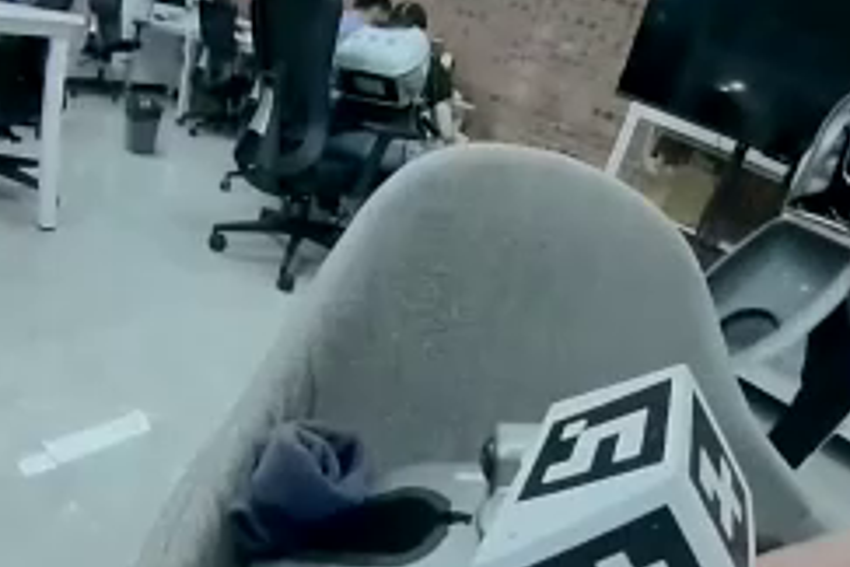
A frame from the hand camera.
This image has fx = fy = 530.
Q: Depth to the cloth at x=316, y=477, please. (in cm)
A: 22.3
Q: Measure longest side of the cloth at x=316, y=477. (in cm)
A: 6.1
